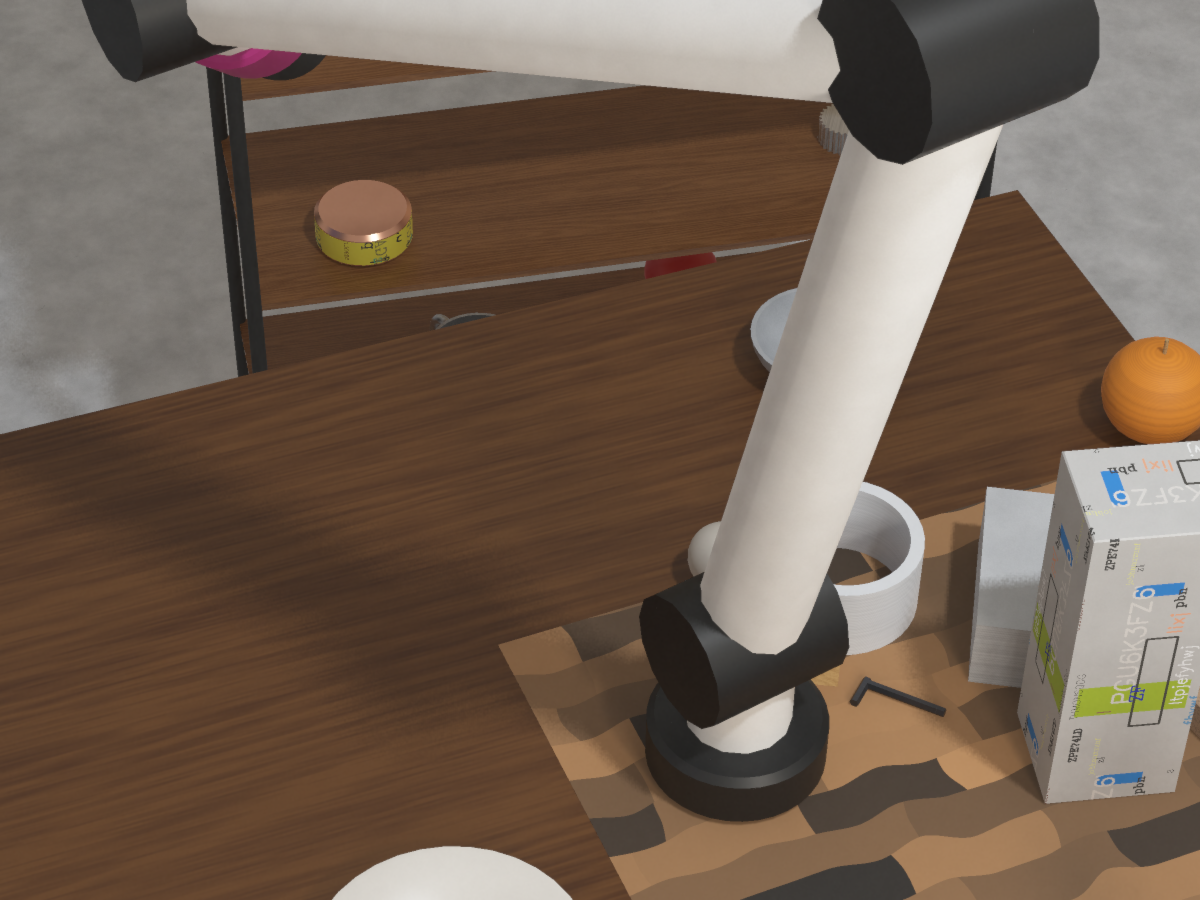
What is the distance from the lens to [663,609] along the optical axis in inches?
56.52

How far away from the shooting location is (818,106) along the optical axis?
2647mm

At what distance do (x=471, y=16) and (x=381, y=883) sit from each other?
1.561 ft

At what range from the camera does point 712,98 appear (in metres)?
2.654

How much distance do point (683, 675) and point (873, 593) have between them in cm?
15.4

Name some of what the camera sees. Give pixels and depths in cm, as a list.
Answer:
- hex key (894,695): 155.5 cm

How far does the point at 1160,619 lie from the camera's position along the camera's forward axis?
1.413 metres

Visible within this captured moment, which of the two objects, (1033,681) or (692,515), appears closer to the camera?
(1033,681)

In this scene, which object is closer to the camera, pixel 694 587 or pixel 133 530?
pixel 694 587

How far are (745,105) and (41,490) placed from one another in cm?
113.6

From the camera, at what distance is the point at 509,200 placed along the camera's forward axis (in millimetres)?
2541

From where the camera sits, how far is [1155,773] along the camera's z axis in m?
1.498

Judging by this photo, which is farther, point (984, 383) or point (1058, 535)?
point (984, 383)

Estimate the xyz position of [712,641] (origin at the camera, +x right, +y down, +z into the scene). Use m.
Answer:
(0.056, 0.095, 1.413)

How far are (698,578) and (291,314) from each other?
137.9cm

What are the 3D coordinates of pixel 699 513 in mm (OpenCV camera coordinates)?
(58, 37, 1660)

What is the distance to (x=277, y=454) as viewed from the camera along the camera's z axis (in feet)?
5.551

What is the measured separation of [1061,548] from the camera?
56.29 inches
